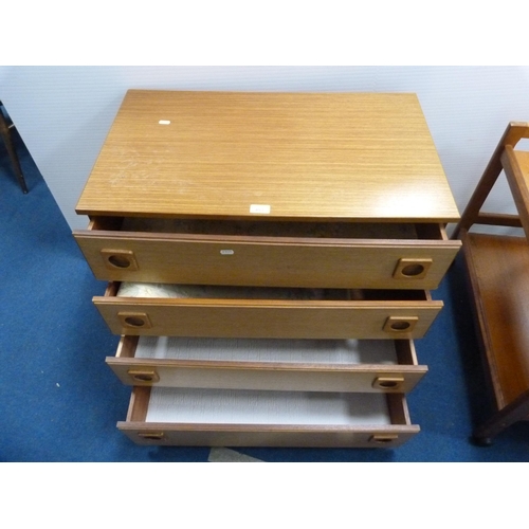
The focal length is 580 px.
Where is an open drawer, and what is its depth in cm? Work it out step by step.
Pixel: (268, 252)
Opposite edges: (77, 242), (452, 258)
Size in pixels = sqrt((452 - 77)**2 + (258 - 242)**2) = 375 px
Real size ~ 75.4 cm
Distance from the camera = focal length * real size / size in pixels = 580 * 75.4 / 375 = 116.6 cm
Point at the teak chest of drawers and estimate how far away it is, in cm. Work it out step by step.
Pixel: (268, 265)
Opposite edges: (242, 93), (299, 445)
Size in pixels = sqrt((299 - 242)**2 + (445 - 93)**2) = 357 px
Real size ~ 77.1 cm
Distance from the camera = focal length * real size / size in pixels = 580 * 77.1 / 357 = 125.3 cm
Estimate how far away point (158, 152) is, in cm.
121.2
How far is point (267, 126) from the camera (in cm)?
127.3
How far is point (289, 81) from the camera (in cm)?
140.4
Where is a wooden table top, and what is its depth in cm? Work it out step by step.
Pixel: (270, 157)
Opposite edges: (98, 157), (438, 160)
Size in pixels = sqrt((438 - 98)**2 + (160 - 157)**2) = 340 px
Real size ~ 70.4 cm
Distance from the camera = focal length * real size / size in pixels = 580 * 70.4 / 340 = 120.1 cm
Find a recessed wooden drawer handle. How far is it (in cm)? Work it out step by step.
Pixel: (119, 259)
Opposite edges: (101, 255), (137, 263)
Size in pixels = sqrt((137 - 101)**2 + (263 - 255)**2) = 37 px
Real size ~ 7.5 cm
Distance from the camera = focal length * real size / size in pixels = 580 * 7.5 / 37 = 117.6 cm
